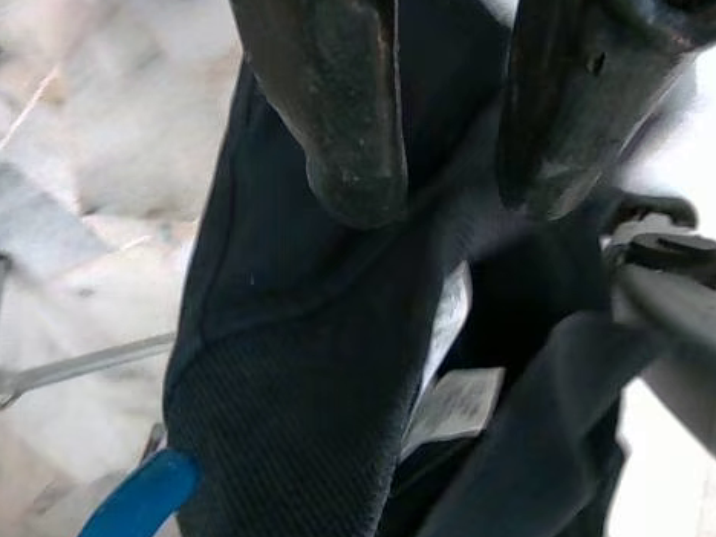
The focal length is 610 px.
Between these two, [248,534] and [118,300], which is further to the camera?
[118,300]

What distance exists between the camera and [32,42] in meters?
0.872

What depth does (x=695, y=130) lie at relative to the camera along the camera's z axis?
70.7 cm

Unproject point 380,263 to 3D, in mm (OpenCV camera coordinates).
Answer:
(4, -1, 113)

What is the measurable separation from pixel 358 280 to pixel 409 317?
1.2 centimetres

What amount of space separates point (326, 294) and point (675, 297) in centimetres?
32.2

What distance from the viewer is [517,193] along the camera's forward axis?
0.090 meters

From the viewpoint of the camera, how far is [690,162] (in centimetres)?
72.3

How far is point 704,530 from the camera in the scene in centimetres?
89.9

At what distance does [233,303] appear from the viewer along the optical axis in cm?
11.5

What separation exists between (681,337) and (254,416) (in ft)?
0.981

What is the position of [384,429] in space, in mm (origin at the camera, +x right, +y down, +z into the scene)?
(4, 26, 97)

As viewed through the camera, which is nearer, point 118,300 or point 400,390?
point 400,390

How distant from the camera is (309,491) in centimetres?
9.0

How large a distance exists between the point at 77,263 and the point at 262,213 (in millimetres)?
964

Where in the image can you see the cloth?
(445, 92)

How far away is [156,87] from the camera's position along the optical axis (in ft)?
2.821

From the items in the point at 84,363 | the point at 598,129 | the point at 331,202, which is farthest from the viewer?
the point at 84,363
